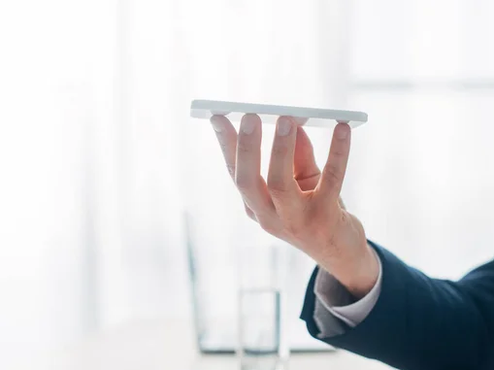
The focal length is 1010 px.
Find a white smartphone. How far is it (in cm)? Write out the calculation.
Location: (278, 112)
Endpoints: (190, 106), (367, 119)
Apparent span = sqrt((367 - 190)**2 + (119 - 106)**2) = 177 px
True span ~ 14.4 cm
Depth = focal length * true span / apparent span = 1010 * 14.4 / 177 = 82.2 cm
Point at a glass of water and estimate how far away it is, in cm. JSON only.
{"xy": [262, 319], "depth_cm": 100.2}
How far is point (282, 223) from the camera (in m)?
0.895
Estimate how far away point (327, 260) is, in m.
0.935
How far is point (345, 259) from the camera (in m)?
0.934
